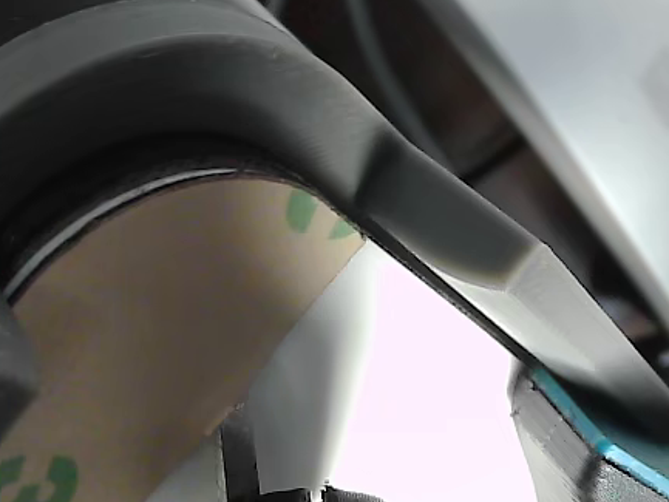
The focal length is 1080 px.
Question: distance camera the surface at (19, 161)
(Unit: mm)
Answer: 87 millimeters

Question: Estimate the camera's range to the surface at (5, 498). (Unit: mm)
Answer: 97 millimeters

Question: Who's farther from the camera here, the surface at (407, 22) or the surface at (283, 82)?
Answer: the surface at (407, 22)

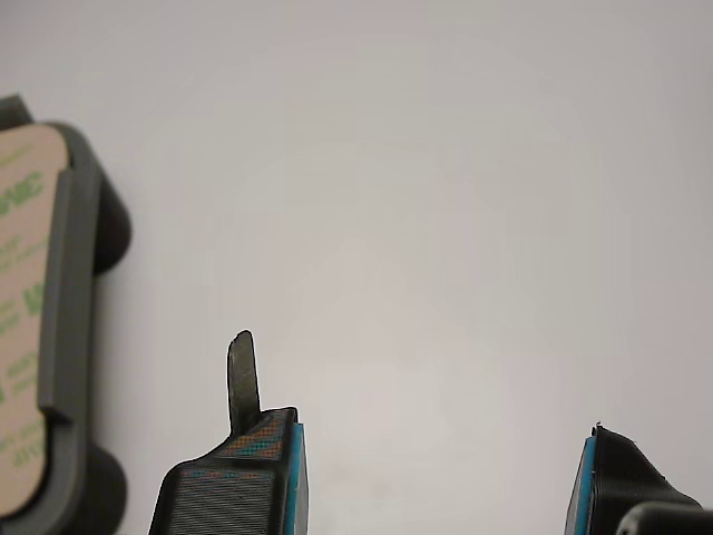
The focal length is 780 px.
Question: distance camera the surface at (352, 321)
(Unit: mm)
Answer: 311 millimeters

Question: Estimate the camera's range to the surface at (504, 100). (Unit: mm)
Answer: 358 millimeters

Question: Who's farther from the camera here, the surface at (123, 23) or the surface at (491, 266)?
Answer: the surface at (123, 23)

